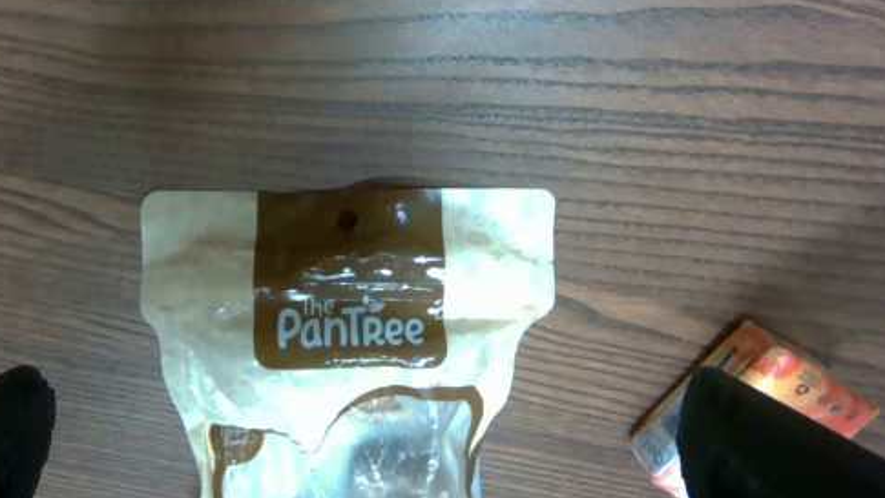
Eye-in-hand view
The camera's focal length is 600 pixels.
If a text caption were centered exactly between the packet seen at <752, 354> and the beige PanTree pouch, on which side of the caption would the beige PanTree pouch be: right or left?
Left
Reading across the image the way English is read, which one comes later, the packet seen at <752, 354> or the beige PanTree pouch?
The packet
